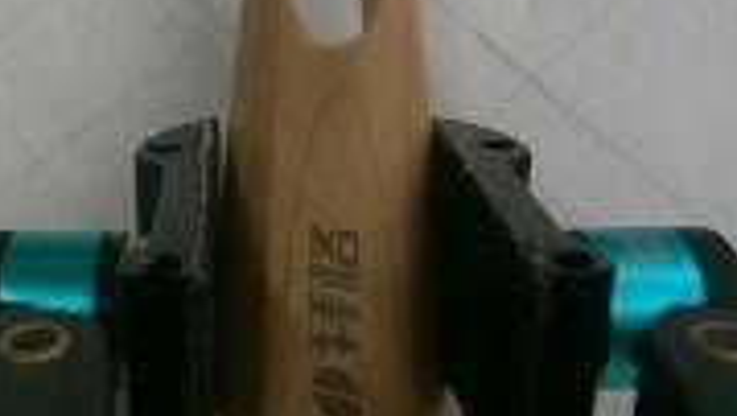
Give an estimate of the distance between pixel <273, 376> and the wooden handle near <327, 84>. 27 millimeters
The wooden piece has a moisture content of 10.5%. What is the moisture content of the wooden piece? 10.5%
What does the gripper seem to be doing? Gripping a wooden object
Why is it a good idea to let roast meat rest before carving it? Resting helps the meat hold on to its juices when it is cut.
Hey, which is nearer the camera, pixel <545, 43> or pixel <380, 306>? Pixel <380, 306>
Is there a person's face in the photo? No, there is no face in the photo.
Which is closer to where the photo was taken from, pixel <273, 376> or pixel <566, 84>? Pixel <273, 376>
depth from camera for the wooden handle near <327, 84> 83 millimeters
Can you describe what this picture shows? A light brown wooden piece with dark printed markings sits between two black gripper jaws, above a pale floor with thin lines.
